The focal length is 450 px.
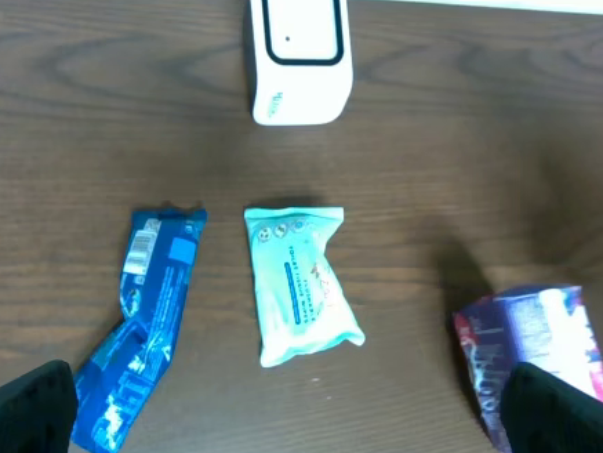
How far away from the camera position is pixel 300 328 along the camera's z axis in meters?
0.338

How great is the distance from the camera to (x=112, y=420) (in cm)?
29.5

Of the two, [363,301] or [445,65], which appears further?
[445,65]

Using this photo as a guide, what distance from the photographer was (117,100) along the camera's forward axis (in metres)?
0.401

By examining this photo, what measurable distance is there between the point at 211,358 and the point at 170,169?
0.167 m

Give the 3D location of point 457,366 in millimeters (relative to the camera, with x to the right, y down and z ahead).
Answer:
(140, 126, 406)

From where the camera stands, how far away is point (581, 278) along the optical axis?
18.72 inches

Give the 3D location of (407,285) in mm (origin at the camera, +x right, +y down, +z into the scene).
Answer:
(98, 54, 419)

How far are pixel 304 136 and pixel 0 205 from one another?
26.9cm

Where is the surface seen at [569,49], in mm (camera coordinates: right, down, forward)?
(350, -232, 595)

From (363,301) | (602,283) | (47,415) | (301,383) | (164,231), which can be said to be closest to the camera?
(47,415)

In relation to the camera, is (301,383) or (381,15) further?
(381,15)

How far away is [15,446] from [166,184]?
1.081 feet

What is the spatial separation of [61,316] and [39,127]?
164 mm

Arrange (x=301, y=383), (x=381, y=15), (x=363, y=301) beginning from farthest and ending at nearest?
(x=381, y=15), (x=363, y=301), (x=301, y=383)

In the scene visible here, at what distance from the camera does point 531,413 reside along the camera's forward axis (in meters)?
0.086

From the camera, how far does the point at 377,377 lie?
383 millimetres

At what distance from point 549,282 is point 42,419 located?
0.487 m

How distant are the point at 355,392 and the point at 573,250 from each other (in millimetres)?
292

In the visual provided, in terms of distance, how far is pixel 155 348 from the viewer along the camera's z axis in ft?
1.039

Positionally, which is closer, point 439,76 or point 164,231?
point 164,231

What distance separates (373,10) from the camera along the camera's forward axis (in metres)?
0.522

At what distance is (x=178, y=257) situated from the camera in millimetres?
340
